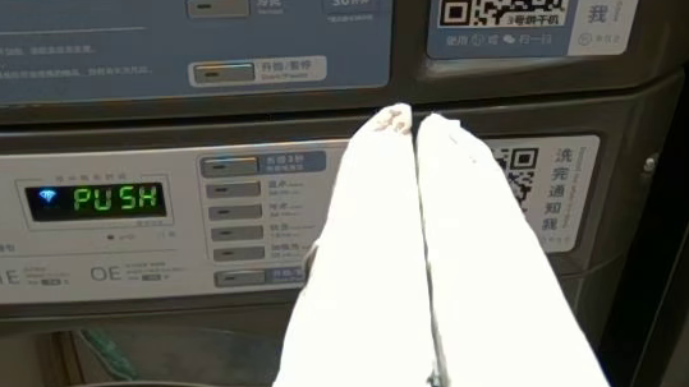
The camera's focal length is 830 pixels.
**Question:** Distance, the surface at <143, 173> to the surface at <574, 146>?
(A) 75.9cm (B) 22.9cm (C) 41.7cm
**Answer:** B

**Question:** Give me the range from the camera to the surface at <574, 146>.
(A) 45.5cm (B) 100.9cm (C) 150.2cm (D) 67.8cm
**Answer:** A

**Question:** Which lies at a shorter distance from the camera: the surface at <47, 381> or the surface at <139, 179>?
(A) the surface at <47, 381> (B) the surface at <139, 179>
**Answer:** B

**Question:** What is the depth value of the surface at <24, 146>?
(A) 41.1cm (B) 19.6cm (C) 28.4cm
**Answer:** A

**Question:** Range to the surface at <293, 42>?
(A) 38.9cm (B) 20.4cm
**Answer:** A

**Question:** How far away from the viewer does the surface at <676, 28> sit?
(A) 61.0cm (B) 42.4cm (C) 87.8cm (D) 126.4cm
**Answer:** B

